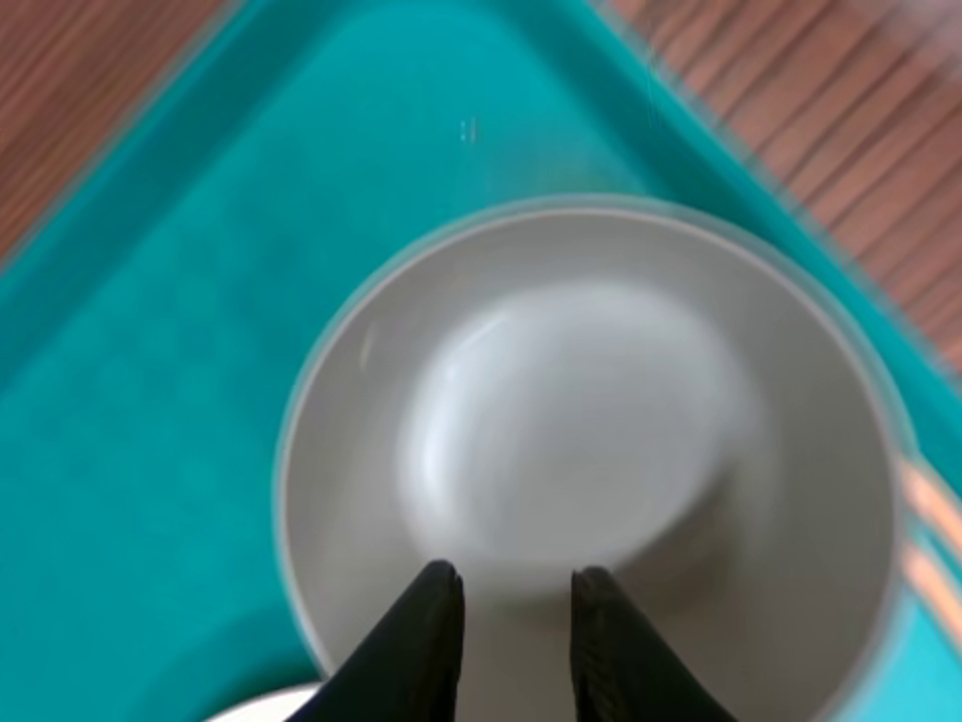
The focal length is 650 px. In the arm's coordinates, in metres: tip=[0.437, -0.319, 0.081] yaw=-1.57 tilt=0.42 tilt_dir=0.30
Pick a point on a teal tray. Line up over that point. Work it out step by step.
Teal tray: at (363, 117)
Where the gripper would land: (549, 485)
Gap right in the picture ~ -0.052 m
Gap up in the picture ~ 0.093 m
Picture right, in the arm's axes = (cos(yaw), sin(yaw)) = (cos(-1.57), sin(-1.57)) = (0.001, -1.000)
Picture up, in the arm's axes = (-sin(yaw), cos(yaw)) = (1.000, 0.001)
Move = gap right * picture right + gap up * picture up = -0.052 * (0.001, -1.000) + 0.093 * (1.000, 0.001) = (0.093, 0.052) m
Target = tip + move = (0.437, -0.319) + (0.093, 0.052) = (0.530, -0.267) m
Distance to move = sqrt(0.093**2 + 0.052**2) = 0.107 m
Lined up to begin with (within 0.02 m)? 0.107 >= 0.02, so no
